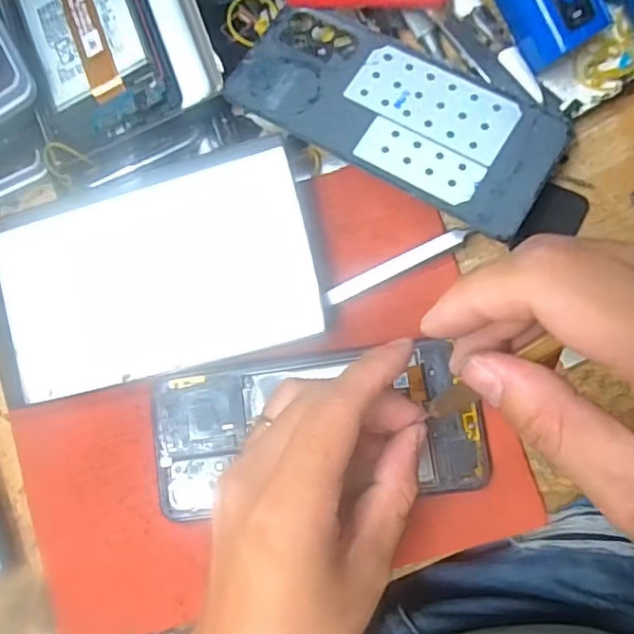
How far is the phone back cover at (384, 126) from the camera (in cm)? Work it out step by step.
Edges: (257, 42), (587, 208)
Physical size ≈ 18.2 cm
Size in the image = sqrt((587 - 257)^2 + (208 - 42)^2) = 369 px
Focal length ≈ 610 px
Distance = focal length * physical size / size in the image = 610 * 18.2 / 369 = 30.1 cm
